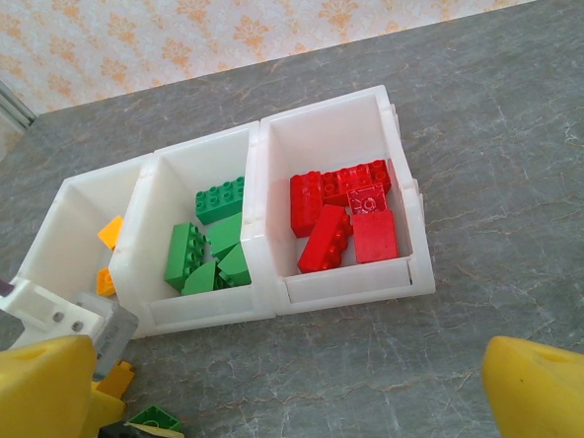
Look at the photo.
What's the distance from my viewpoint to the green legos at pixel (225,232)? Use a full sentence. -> Looking through the camera, the green legos at pixel (225,232) is about 35.8 centimetres away.
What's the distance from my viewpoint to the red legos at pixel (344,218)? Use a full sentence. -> Looking through the camera, the red legos at pixel (344,218) is about 32.8 centimetres away.
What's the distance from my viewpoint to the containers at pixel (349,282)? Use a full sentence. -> Looking through the camera, the containers at pixel (349,282) is about 28.1 centimetres away.
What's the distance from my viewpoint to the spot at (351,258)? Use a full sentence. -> Looking through the camera, the spot at (351,258) is about 33.2 centimetres away.
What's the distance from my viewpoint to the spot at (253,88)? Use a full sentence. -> Looking through the camera, the spot at (253,88) is about 56.7 centimetres away.
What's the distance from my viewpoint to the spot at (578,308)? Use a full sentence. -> Looking through the camera, the spot at (578,308) is about 26.0 centimetres away.
